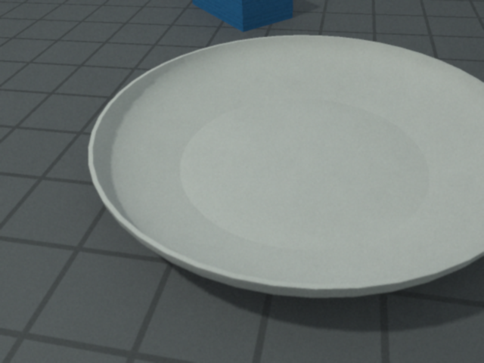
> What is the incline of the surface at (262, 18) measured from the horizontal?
around 90°
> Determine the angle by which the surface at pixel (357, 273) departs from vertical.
around 66°
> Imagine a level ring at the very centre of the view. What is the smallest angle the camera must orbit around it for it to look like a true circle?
around 51°
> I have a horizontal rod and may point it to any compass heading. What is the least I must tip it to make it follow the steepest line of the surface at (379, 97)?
around 20°
